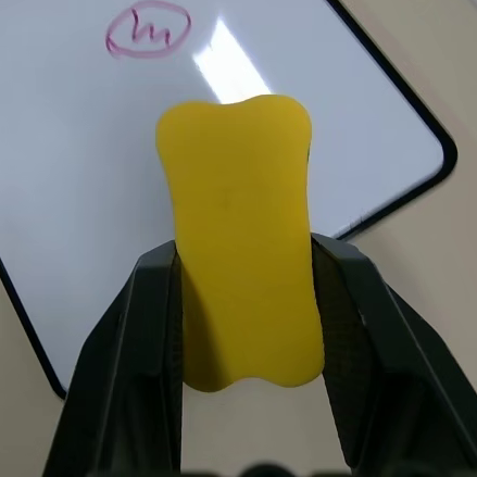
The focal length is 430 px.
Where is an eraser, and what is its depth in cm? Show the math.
Location: (237, 239)
Edge pixels: (232, 104), (249, 378)
Apparent size = sqrt((249 - 232)^2 + (378 - 104)^2) = 275 px
Real size: about 5.9 cm
Distance = focal length * real size / apparent size = 430 * 5.9 / 275 = 9.2 cm
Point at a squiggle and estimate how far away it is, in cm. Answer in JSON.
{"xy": [148, 29], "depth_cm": 19.8}
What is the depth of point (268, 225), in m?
0.091
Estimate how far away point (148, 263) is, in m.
0.083
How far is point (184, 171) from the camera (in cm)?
9.4
